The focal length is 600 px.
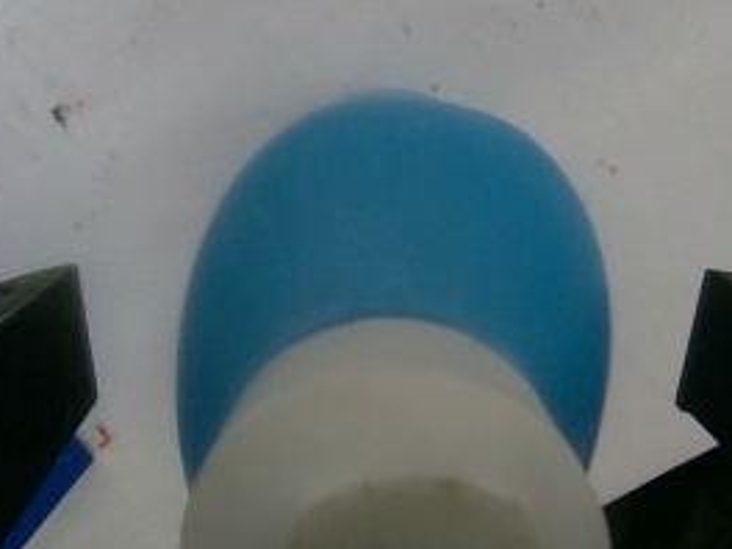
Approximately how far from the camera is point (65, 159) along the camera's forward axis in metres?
0.222

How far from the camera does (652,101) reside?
0.709ft

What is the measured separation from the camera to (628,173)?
223 mm

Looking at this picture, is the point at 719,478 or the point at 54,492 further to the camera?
the point at 719,478

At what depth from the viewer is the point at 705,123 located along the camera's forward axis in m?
0.218

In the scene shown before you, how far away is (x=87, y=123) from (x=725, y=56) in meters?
0.228

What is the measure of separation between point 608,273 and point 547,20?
0.310 ft

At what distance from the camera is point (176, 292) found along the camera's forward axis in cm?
23.6

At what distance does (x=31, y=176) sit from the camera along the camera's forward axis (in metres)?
0.224

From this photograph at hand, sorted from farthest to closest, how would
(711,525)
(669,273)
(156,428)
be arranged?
(711,525) → (156,428) → (669,273)

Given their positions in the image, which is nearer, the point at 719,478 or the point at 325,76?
the point at 325,76

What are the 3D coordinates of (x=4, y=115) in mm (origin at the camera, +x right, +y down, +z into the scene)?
(-137, -61, 218)

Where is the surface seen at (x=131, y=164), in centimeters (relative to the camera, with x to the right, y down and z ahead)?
(-8.9, -4.2, 22.3)

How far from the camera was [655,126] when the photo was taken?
0.219m

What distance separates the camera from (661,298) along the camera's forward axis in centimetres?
23.6

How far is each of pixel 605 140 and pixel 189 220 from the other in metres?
0.156

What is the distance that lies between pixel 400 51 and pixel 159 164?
9.8 centimetres

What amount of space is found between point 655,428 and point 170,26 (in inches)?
9.60

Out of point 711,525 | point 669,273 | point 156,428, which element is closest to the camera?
point 669,273

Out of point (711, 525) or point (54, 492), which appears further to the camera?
point (711, 525)

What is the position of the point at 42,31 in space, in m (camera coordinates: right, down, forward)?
(-0.118, -0.089, 0.210)

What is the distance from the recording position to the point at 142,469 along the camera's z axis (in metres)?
0.259

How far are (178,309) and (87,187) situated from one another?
59mm
